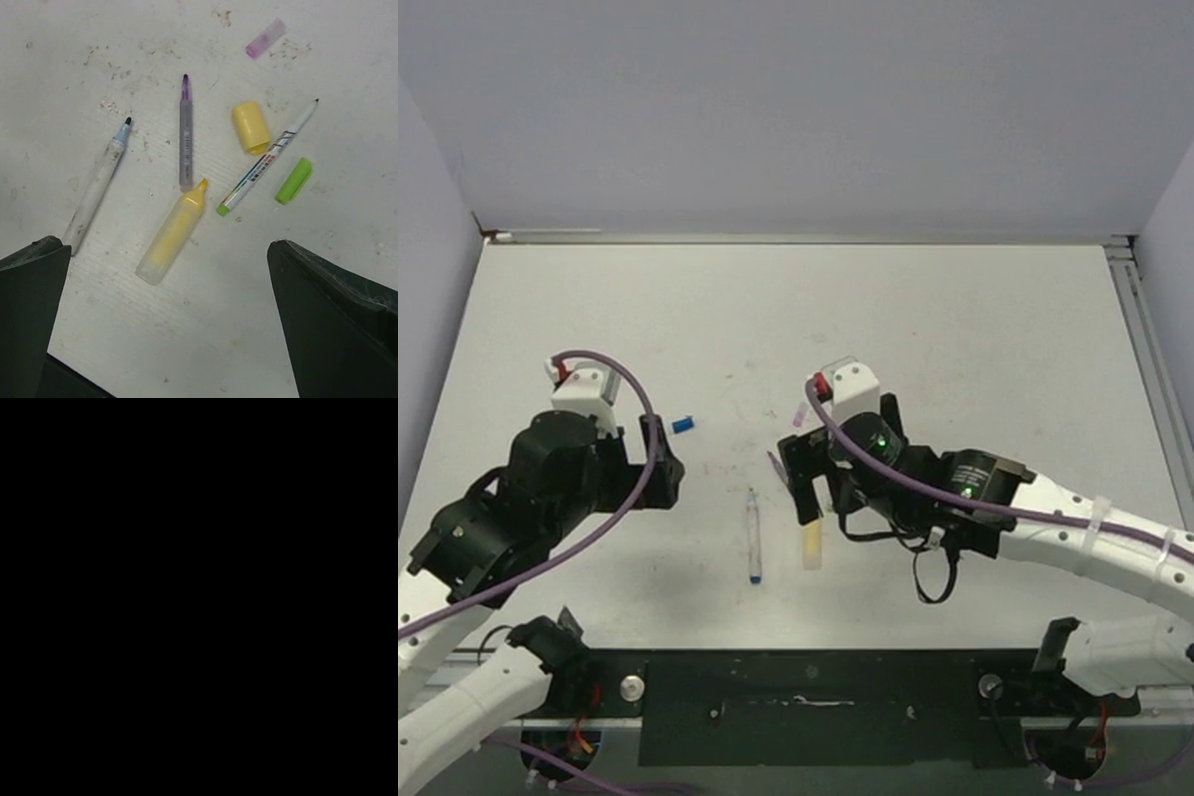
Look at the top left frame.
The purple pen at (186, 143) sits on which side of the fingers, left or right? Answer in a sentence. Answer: For the purple pen at (186, 143), it's right.
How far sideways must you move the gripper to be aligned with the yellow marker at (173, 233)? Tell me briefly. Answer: About 0.3 cm right, I think.
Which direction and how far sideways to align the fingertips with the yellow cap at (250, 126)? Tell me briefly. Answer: 6.8 cm right or so.
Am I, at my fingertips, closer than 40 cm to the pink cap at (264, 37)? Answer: yep
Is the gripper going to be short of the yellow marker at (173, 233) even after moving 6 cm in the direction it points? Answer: yep
